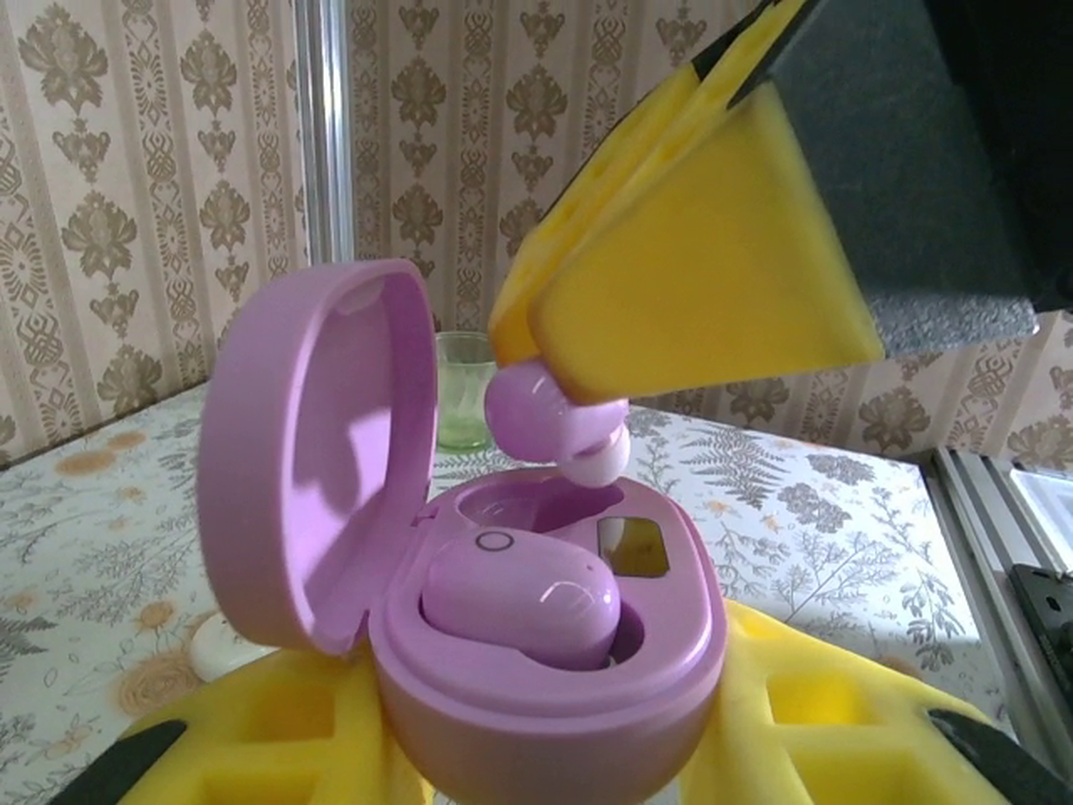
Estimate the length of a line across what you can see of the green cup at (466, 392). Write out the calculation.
Real span ≈ 10.9 cm
Endpoints: (466, 332), (466, 450)
Span in the image = 450 − 332 = 118 px
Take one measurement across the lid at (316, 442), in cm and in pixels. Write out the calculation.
Real span ≈ 3.6 cm
Endpoints: (304, 646), (328, 266)
Span in the image = √((328 − 304)² + (646 − 266)²) = 381 px
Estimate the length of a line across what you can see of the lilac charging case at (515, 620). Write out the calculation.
Real span ≈ 5.7 cm
Endpoints: (222, 354), (679, 768)
Span in the image = √((679 − 222)² + (768 − 354)²) = 617 px
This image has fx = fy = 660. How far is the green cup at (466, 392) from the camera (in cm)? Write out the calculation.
Depth = focal length × real span / span in the image = 660 × 10.9 / 118 = 61.0 cm
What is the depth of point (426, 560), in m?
0.078
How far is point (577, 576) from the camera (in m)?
0.066
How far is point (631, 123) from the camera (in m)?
0.122
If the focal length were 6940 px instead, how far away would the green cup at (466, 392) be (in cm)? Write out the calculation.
Depth = focal length × real span / span in the image = 6940 × 10.9 / 118 = 641.1 cm
